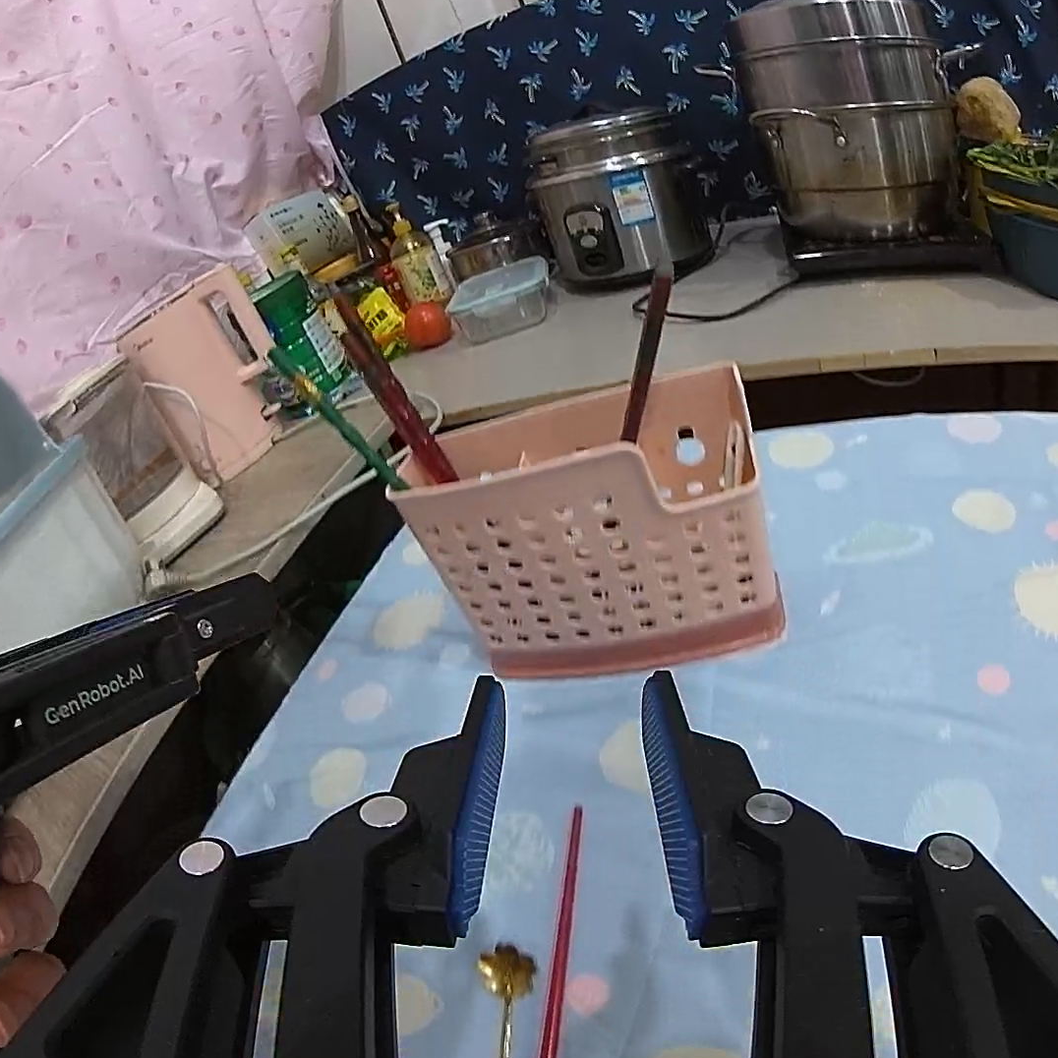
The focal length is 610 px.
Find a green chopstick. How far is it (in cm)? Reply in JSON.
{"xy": [369, 454], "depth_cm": 30.7}
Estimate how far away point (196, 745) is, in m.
0.651
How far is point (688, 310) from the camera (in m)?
0.699
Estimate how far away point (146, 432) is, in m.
0.683
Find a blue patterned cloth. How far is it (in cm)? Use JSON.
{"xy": [434, 135], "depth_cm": 98.6}
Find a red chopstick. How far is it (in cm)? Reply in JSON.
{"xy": [570, 866], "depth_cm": 26.7}
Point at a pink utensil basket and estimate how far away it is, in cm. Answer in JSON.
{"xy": [593, 552], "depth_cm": 30.4}
